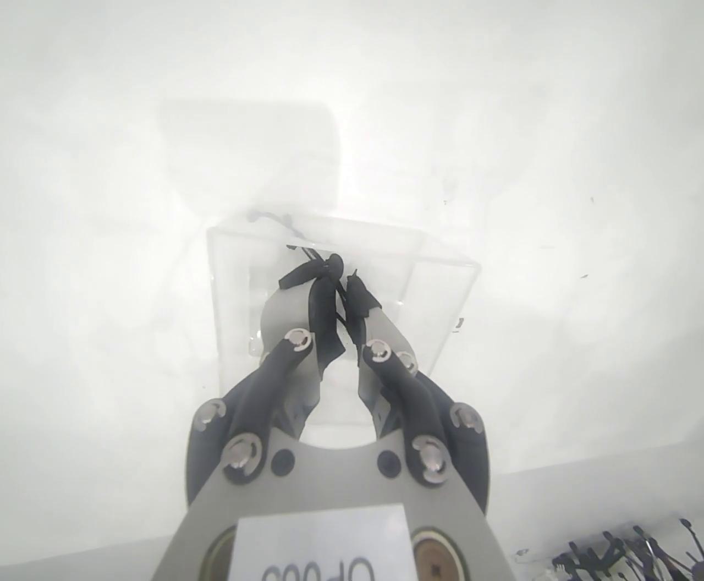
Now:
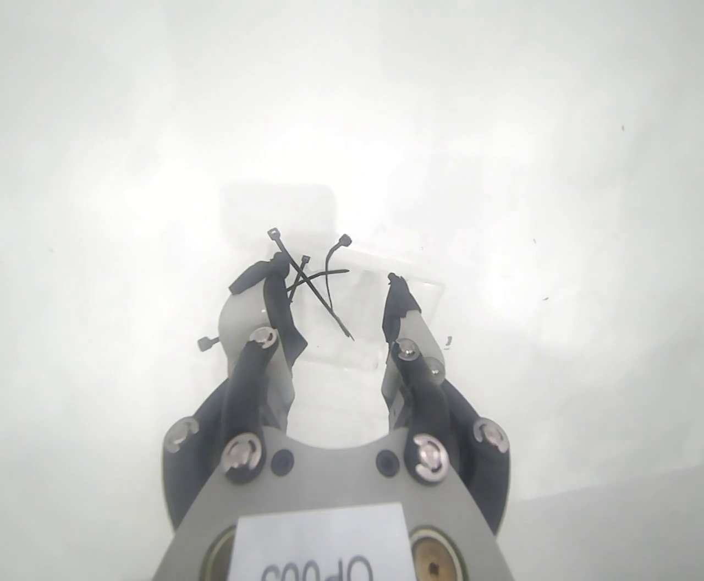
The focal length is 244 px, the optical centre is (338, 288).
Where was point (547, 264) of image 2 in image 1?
[598, 233]
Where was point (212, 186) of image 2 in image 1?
[124, 78]
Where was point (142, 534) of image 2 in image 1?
[108, 511]
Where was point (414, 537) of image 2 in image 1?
on the gripper
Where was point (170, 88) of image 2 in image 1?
out of view
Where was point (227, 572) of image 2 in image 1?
on the gripper
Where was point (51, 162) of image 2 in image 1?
out of view
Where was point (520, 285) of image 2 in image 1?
[559, 258]
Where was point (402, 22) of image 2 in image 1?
out of view
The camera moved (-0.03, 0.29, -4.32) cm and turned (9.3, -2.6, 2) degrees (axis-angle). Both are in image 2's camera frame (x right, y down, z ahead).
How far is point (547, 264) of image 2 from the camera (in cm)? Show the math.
Match in image 1: (598, 233)
Lens distortion: small
Corrected for the turn = (598, 233) rotated by (-9.3, 2.6, -2) degrees = (614, 262)
Parallax in x = 614 - 547 = 67 px
Pixels from centre = 614 - 338 = 276 px
Depth = (focal length × move right - pixels from centre × move ahead) / parallax = (244 × (-0.03) - 276 × (-4.32)) / 67 = (-7.32 - (-1192.32)) / 67 = 1185 / 67 = 17.7 cm
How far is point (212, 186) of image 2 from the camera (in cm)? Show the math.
Match in image 1: (124, 78)
Lens distortion: small
Corrected for the turn = (124, 78) rotated by (-9.3, 2.6, -2) degrees = (159, 151)
Parallax in x = 159 - 212 = -53 px
Pixels from centre = 159 - 338 = -179 px
Depth = (focal length × move right - pixels from centre × move ahead) / parallax = (244 × (-0.03) - (-179) × (-4.32)) / (-53) = (-7.32 - 773.28) / (-53) = -780.6 / (-53) = 14.7 cm
